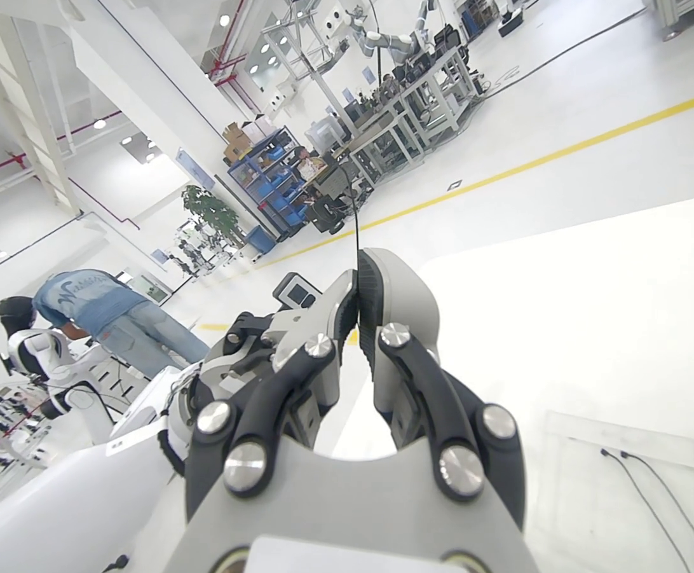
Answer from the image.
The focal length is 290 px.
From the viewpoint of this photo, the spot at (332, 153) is 3.90m away.
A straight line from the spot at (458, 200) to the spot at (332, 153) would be 2.33m long.
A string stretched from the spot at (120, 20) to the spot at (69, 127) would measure 2.84m.
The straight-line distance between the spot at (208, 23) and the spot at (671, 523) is 7.52m.
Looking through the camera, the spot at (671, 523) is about 0.20m away.
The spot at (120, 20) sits 3.67m from the camera.
